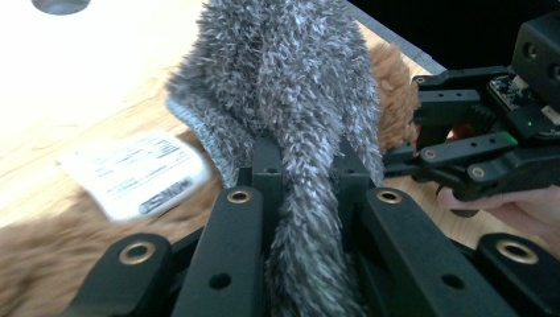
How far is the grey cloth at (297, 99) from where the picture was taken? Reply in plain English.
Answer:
The range from the camera to the grey cloth at (297, 99) is 10 cm.
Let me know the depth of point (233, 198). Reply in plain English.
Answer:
Seen from the camera, point (233, 198) lies at a depth of 8 cm.
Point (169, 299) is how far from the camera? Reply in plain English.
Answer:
Looking through the camera, point (169, 299) is about 6 cm away.
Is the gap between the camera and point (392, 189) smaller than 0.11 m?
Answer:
yes
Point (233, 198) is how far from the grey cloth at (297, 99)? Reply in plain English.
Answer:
The grey cloth at (297, 99) and point (233, 198) are 4 cm apart.
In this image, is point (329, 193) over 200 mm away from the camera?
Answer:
no
